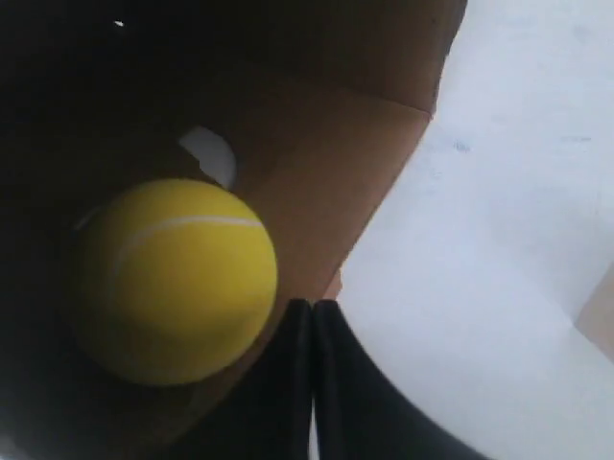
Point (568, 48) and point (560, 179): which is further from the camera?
point (568, 48)
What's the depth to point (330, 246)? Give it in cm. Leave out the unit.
18.2
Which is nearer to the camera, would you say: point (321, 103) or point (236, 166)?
point (236, 166)
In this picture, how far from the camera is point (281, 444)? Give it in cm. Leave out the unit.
6.2
